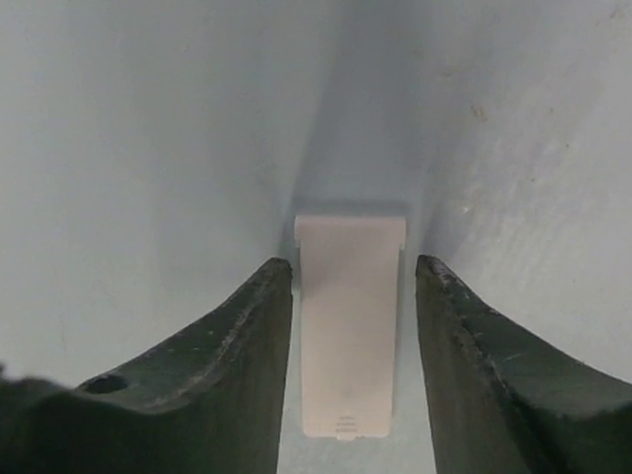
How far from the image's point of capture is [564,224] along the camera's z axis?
14.5 cm

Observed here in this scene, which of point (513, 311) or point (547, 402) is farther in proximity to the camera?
point (513, 311)

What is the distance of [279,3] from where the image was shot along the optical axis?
0.131 meters

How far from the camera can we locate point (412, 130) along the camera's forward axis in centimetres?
13.9

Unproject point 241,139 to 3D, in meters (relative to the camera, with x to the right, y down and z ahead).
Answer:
(-0.017, -0.023, 0.142)

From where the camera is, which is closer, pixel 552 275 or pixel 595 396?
pixel 595 396

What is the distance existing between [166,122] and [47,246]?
0.045 metres

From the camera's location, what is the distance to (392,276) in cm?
15.3

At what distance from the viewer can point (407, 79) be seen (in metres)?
0.135

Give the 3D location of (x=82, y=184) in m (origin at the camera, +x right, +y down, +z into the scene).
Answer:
(-0.055, -0.013, 0.148)

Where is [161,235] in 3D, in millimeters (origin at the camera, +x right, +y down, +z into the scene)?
(-37, -1, 152)

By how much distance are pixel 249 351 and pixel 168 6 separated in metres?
0.081

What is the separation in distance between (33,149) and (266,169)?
55mm

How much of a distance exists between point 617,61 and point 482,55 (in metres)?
0.031

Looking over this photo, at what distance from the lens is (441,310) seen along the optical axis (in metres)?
0.109

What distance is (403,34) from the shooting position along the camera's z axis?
13.2 centimetres

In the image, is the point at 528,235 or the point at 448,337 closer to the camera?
the point at 448,337

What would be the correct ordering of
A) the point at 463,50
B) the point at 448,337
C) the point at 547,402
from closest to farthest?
the point at 547,402
the point at 448,337
the point at 463,50

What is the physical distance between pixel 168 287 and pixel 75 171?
3.6 cm

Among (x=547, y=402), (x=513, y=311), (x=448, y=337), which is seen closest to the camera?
(x=547, y=402)

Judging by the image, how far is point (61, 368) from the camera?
167mm

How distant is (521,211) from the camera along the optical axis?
0.145 m
